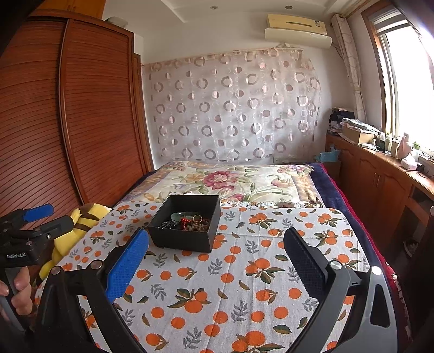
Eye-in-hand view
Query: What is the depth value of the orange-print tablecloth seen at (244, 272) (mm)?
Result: About 255 millimetres from the camera.
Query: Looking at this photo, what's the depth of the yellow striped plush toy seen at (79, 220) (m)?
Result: It's about 0.514 metres away.
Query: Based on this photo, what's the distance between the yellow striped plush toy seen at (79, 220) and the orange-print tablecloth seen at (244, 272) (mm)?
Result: Best guess: 677 millimetres.
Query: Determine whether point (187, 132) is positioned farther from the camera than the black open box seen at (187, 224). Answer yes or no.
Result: Yes
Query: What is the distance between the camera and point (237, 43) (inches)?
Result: That's 61.2 inches.
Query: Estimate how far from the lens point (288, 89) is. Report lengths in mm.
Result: Its depth is about 1685 millimetres.
